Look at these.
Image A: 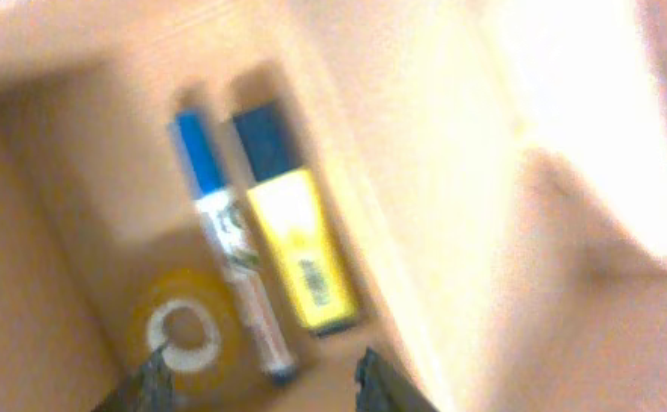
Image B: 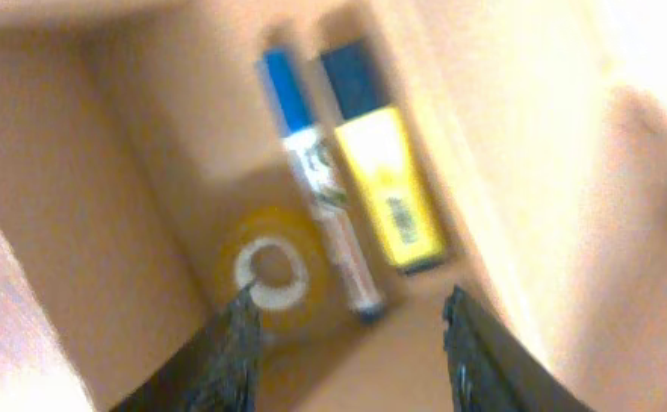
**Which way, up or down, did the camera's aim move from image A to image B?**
down

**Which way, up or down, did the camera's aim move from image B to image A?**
up

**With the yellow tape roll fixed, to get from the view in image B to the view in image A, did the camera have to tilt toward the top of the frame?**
yes

